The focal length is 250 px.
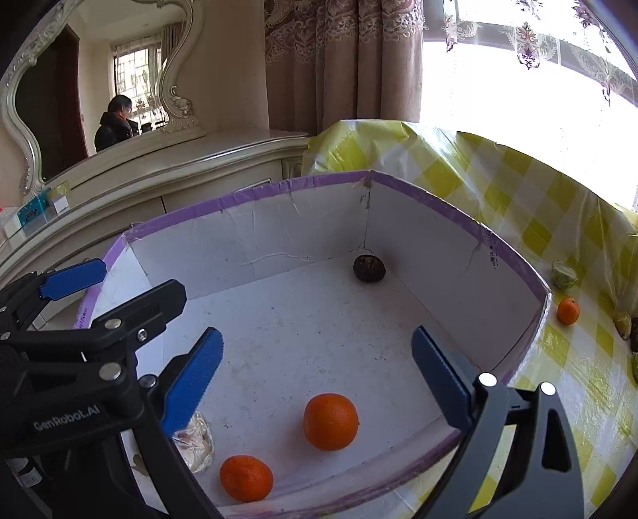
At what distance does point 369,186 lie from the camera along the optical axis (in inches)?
11.54

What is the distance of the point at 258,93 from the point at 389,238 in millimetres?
830

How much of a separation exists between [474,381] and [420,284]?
0.705 ft

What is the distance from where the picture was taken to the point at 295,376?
0.210m

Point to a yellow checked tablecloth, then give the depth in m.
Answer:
(518, 192), 0.349 m

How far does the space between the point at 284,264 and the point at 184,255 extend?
128 mm

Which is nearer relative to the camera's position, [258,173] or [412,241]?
[412,241]

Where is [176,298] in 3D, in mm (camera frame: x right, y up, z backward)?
(-70, -17, -106)

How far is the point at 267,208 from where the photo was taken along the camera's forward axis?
271 millimetres

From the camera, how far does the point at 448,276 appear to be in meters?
0.227

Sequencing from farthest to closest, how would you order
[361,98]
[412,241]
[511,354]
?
1. [361,98]
2. [412,241]
3. [511,354]

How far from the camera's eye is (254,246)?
0.288 m

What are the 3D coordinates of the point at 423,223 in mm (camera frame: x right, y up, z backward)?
(112, 42, -244)

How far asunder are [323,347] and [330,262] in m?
0.131

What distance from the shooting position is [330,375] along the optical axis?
21.0 cm

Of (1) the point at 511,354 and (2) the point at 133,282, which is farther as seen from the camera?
(2) the point at 133,282

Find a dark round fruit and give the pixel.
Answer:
(369, 268)

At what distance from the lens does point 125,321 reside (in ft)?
0.235

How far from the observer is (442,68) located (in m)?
0.401
